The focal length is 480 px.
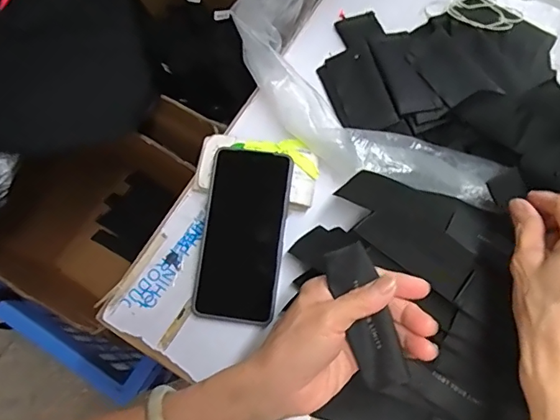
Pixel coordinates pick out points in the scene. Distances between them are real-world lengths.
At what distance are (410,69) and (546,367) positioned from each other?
1.098 feet

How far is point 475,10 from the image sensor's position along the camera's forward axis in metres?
0.52

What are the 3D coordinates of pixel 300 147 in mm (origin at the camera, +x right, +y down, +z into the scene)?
(21, -63, 486)

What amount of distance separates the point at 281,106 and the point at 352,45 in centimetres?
11.8

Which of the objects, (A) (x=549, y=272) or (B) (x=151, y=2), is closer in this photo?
(A) (x=549, y=272)

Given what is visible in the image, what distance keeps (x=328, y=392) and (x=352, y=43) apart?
0.37 meters

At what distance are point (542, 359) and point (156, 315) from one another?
33.5cm

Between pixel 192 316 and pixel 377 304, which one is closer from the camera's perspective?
pixel 377 304

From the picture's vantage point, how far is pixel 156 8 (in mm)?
1210

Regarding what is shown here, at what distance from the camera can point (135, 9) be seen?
898mm

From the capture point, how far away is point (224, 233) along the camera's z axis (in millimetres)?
471

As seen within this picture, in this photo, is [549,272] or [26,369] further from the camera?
[26,369]

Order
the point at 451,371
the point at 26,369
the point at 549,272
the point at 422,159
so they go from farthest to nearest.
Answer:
the point at 26,369 → the point at 422,159 → the point at 451,371 → the point at 549,272

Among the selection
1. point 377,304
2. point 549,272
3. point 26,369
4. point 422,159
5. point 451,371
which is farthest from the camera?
point 26,369

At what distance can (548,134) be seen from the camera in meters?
0.40

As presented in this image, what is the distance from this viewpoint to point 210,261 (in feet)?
1.53

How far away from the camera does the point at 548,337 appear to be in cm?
29.1

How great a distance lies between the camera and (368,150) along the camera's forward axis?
45.7cm

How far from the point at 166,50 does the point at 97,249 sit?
0.54 m

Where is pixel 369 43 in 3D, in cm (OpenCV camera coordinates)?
(9.8, -18.2, 52.1)

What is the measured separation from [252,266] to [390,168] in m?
0.17

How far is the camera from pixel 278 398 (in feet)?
1.03

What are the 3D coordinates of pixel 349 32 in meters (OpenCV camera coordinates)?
(0.079, -0.199, 0.538)
